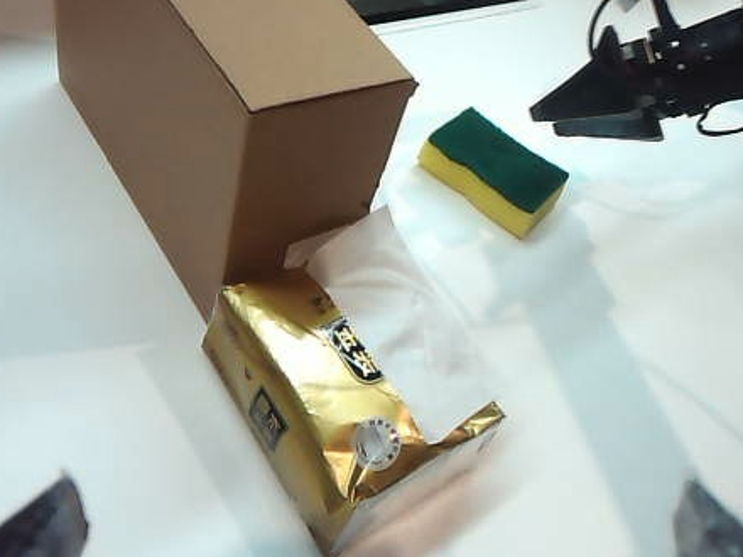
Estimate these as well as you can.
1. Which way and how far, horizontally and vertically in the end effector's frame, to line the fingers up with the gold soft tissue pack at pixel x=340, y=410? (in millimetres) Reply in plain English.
Aligning the claw with the gold soft tissue pack at pixel x=340, y=410 in gripper coordinates takes 46 millimetres left and 186 millimetres down.
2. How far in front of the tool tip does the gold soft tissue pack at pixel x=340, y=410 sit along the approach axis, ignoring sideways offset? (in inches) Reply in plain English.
For the fingertips to be even with the gold soft tissue pack at pixel x=340, y=410, the arm must advance 8.1 inches.
